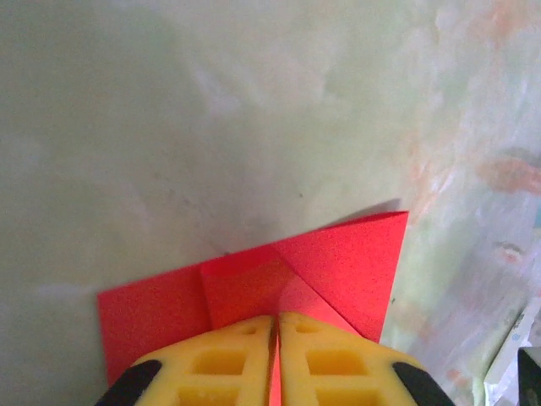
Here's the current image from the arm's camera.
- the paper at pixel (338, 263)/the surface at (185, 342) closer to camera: The surface at (185, 342)
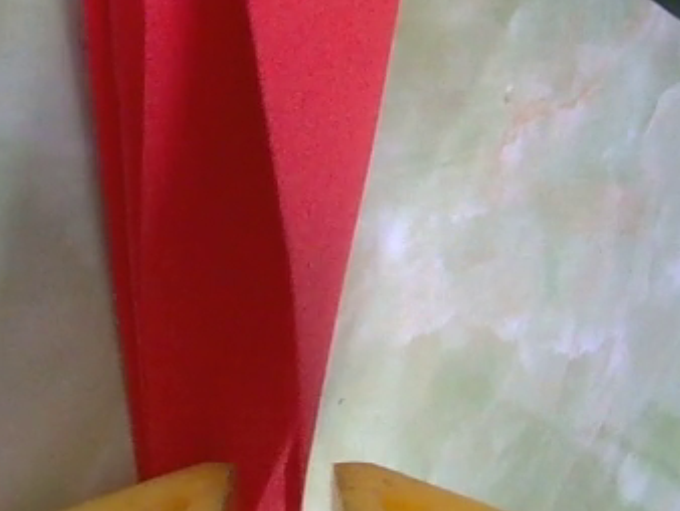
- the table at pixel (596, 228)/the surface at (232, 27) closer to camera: The surface at (232, 27)
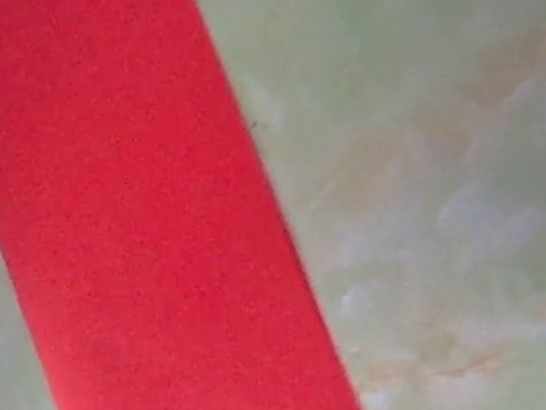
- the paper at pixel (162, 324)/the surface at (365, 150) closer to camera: The surface at (365, 150)
